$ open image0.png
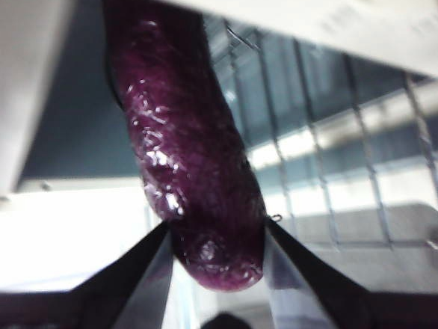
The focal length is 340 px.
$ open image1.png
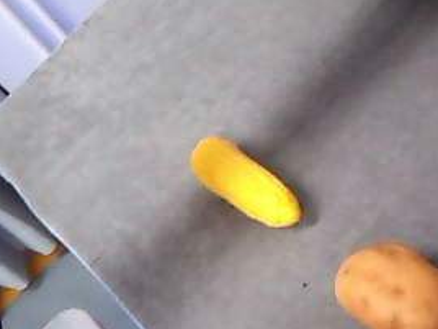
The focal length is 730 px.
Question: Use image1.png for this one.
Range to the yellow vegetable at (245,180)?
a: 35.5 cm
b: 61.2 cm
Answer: b: 61.2 cm

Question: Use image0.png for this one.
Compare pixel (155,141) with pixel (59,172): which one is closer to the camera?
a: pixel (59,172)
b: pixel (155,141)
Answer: b: pixel (155,141)

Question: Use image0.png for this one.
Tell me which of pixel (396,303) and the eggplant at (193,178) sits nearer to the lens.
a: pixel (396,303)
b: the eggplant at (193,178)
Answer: a: pixel (396,303)

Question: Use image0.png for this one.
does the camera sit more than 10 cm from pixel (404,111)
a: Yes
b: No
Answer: a: Yes

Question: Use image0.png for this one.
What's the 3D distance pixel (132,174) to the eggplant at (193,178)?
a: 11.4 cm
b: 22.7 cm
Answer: b: 22.7 cm

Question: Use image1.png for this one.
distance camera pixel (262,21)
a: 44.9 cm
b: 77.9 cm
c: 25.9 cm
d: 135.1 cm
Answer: b: 77.9 cm

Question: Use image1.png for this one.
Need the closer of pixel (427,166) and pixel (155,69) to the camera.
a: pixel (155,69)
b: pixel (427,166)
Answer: b: pixel (427,166)

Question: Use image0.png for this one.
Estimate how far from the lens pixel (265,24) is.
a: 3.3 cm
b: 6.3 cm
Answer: b: 6.3 cm

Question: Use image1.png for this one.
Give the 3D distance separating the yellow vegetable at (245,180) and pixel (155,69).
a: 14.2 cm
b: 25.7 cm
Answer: b: 25.7 cm

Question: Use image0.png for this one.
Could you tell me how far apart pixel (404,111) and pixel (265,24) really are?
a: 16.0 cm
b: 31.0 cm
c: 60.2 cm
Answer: a: 16.0 cm

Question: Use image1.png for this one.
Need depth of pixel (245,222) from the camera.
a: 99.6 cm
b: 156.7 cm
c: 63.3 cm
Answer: c: 63.3 cm

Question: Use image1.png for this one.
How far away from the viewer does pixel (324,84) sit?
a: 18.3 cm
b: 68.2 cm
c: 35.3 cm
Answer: b: 68.2 cm

